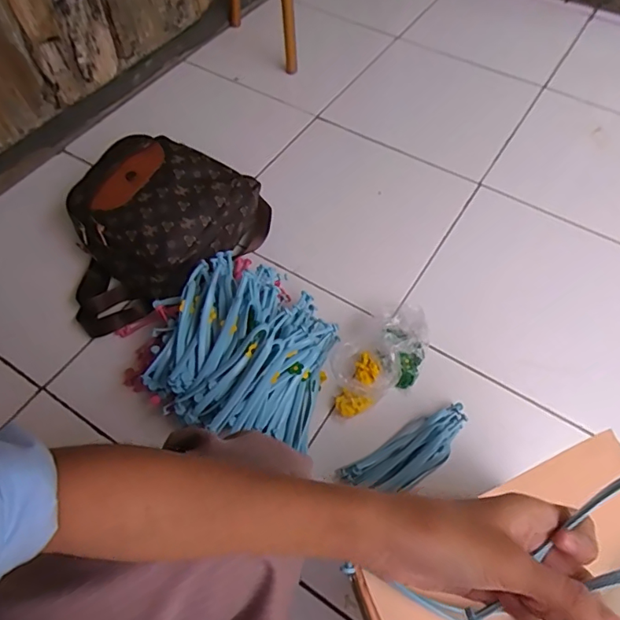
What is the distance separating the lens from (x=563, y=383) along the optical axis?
81.8 centimetres

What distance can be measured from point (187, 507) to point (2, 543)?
90mm

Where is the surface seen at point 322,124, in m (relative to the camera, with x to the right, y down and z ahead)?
(0.027, -0.407, 1.068)

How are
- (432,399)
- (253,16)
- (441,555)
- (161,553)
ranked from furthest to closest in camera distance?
(253,16)
(432,399)
(161,553)
(441,555)

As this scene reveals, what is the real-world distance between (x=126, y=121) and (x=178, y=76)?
0.211 m

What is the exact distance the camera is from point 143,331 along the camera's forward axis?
2.545 feet

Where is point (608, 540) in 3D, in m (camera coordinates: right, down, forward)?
(0.262, 0.202, 0.427)

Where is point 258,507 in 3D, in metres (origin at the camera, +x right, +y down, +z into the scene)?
(-0.028, 0.106, 0.261)

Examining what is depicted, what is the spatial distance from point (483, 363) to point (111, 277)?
64.6 cm

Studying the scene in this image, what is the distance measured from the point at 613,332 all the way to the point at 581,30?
2.797 ft

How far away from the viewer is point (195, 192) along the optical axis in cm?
75.8

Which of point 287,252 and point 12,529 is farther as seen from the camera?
point 287,252

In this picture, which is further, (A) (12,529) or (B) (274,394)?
(B) (274,394)

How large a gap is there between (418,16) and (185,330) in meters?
1.061

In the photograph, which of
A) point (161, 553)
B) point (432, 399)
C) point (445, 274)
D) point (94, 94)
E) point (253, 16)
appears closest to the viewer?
point (161, 553)

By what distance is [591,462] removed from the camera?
1.515 feet

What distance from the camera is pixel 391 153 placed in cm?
101.3

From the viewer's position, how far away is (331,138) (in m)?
1.052

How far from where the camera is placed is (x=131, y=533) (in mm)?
273

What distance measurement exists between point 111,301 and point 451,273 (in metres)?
0.593

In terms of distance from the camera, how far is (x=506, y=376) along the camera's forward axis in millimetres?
829

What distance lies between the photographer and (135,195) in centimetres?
74.5

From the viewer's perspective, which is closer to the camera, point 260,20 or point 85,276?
point 85,276
